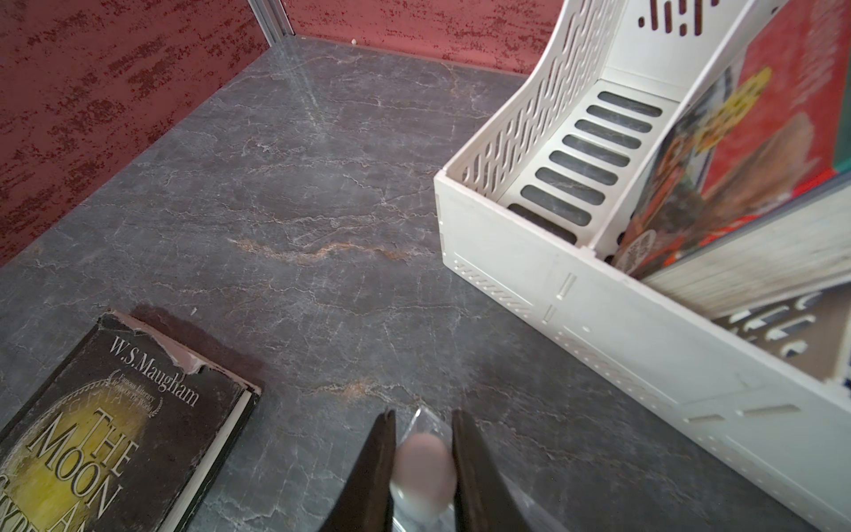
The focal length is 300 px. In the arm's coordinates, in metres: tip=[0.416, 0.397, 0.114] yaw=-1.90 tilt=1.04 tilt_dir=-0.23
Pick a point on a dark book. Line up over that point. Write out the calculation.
Dark book: at (116, 444)
Where the gripper would land: (421, 430)
Gap right in the image ≈ -0.200 m
Gap up in the image ≈ -0.002 m
Image right, in the arm's axes = (cos(yaw), sin(yaw)) = (cos(-1.90), sin(-1.90)) = (-0.323, -0.946)
Image up, in the arm's axes = (-sin(yaw), cos(yaw)) = (0.946, -0.323)
Move = gap right × image right + gap up × image up = -0.200 × (-0.323, -0.946) + (-0.002) × (0.946, -0.323) = (0.063, 0.190) m
New position = tip + move = (0.416, 0.397) + (0.063, 0.190) = (0.479, 0.587) m
Distance to move = √(0.063² + 0.190²) = 0.200 m
Lined up to begin with (within 0.02 m)? 0.200 ≥ 0.02, so no
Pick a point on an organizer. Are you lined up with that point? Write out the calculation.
Organizer: at (539, 187)
Where the gripper would land: (421, 430)
Gap right in the image ≈ 0.085 m
Gap up in the image ≈ 0.177 m
Image right, in the arm's axes = (cos(yaw), sin(yaw)) = (cos(-1.90), sin(-1.90)) = (-0.323, -0.946)
Image up, in the arm's axes = (-sin(yaw), cos(yaw)) = (0.946, -0.323)
Move = gap right × image right + gap up × image up = 0.085 × (-0.323, -0.946) + 0.177 × (0.946, -0.323) = (0.140, -0.138) m
New position = tip + move = (0.416, 0.397) + (0.140, -0.138) = (0.556, 0.259) m
Distance to move = √(0.140² + (-0.138)²) = 0.197 m
Lined up (within 0.02 m)? 0.197 ≥ 0.02, so no
